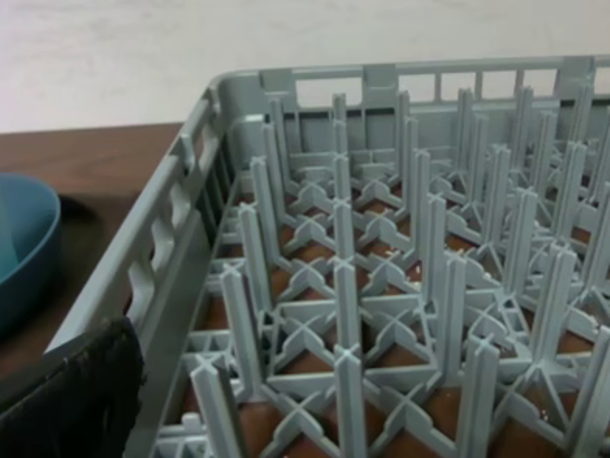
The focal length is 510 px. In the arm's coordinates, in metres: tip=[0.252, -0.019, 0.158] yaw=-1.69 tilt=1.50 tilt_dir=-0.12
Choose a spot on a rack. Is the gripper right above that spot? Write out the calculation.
Rack: at (399, 210)
Spot straight below the gripper: below the image
Error right in the image ≈ 0.009 m
Error up in the image ≈ 0.276 m
Image right, in the arm's axes = (cos(yaw), sin(yaw)) = (cos(-1.69), sin(-1.69)) = (-0.119, -0.993)
Image up, in the arm's axes = (-sin(yaw), cos(yaw)) = (0.993, -0.119)
Move = error right × image right + error up × image up = 0.009 × (-0.119, -0.993) + 0.276 × (0.993, -0.119) = (0.273, -0.042) m
Goal = tip + move = (0.252, -0.019) + (0.273, -0.042) = (0.525, -0.061) m
Distance to move = √(0.273² + (-0.042)²) = 0.276 m
Lined up (within 0.02 m)? 0.276 ≥ 0.02, so no
